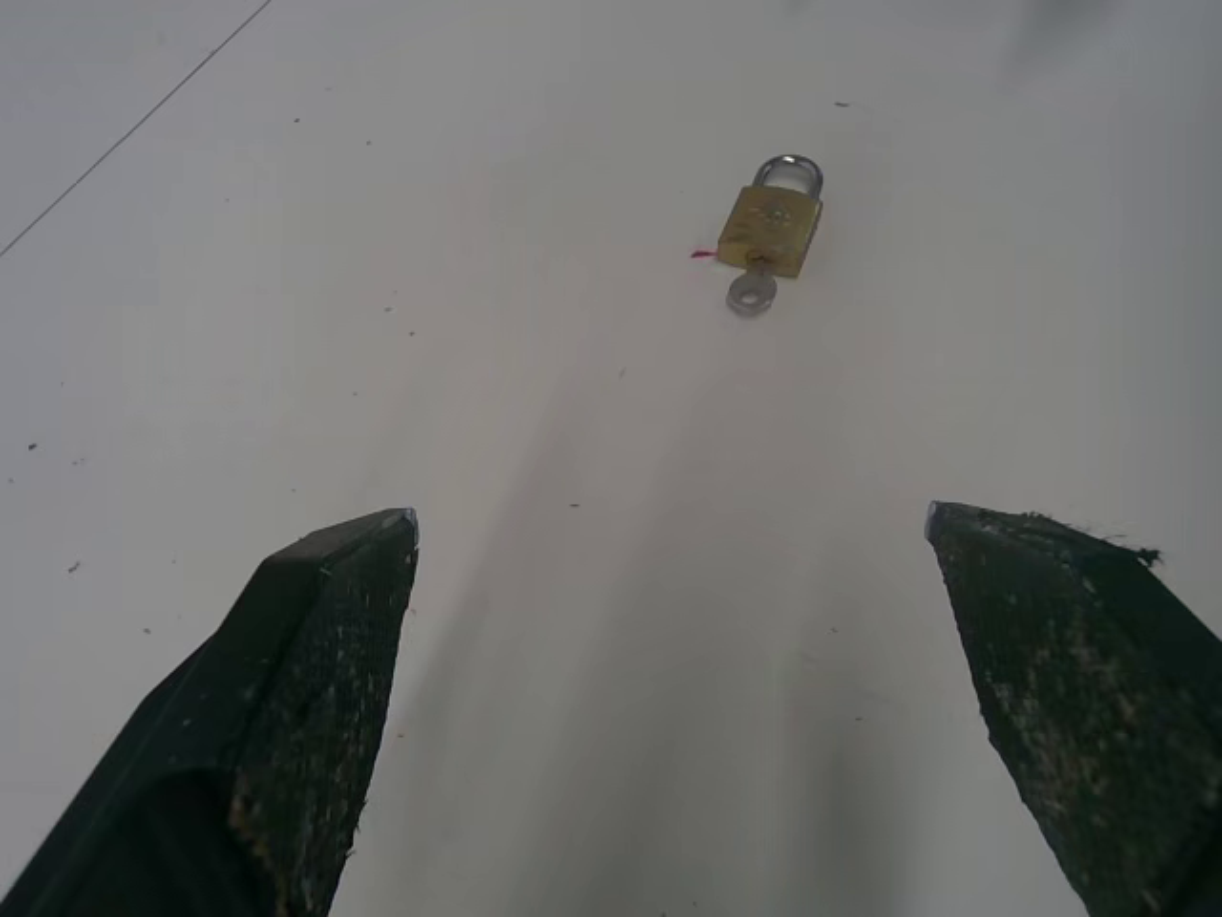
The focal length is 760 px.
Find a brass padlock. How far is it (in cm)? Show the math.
Position in the image: (774, 224)
Edge pixels: (729, 215), (807, 250)
Apparent span = √((807 - 729)² + (250 - 215)²) = 85 px
Physical span ≈ 2.4 cm
Distance from the camera = focal length · physical span / apparent span = 760 · 2.4 / 85 = 21.5 cm
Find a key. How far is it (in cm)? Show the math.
Position in the image: (749, 291)
Edge pixels: (728, 293), (776, 293)
Apparent span = 776 - 728 = 48 px
Physical span ≈ 1.3 cm
Distance from the camera = focal length · physical span / apparent span = 760 · 1.3 / 48 = 20.6 cm
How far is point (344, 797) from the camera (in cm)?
7.5
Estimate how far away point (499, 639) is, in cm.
16.9
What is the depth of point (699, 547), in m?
0.176
